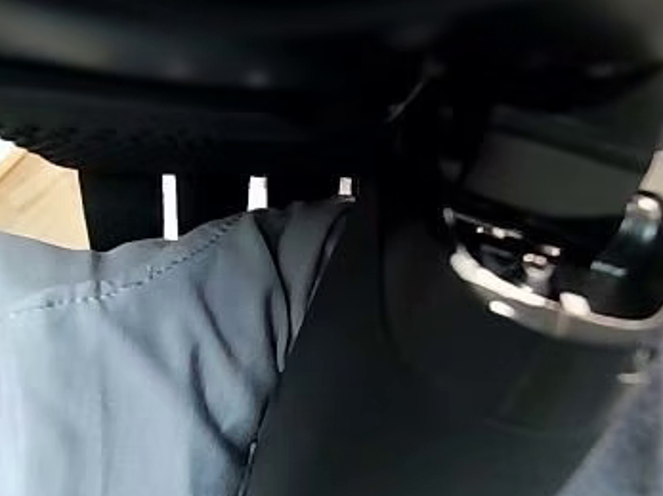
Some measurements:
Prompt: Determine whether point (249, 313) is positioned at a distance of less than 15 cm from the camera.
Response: Yes

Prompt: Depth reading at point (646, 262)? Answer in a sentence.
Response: The camera's distance to point (646, 262) comes out to 7.6 cm.

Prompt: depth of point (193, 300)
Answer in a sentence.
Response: Looking through the camera, point (193, 300) is about 9.4 cm away.

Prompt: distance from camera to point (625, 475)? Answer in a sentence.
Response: Point (625, 475) lies at roughly 8.8 cm from the camera.

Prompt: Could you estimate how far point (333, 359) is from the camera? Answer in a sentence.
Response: From the viewpoint of this photo, point (333, 359) is 7.7 cm away.

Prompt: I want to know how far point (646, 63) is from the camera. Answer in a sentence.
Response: The range from the camera to point (646, 63) is 7.3 cm.

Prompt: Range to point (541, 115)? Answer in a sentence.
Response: Point (541, 115) sits 7.2 cm from the camera.

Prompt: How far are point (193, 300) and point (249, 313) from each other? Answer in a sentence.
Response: The straight-line distance between point (193, 300) and point (249, 313) is 1.0 cm.

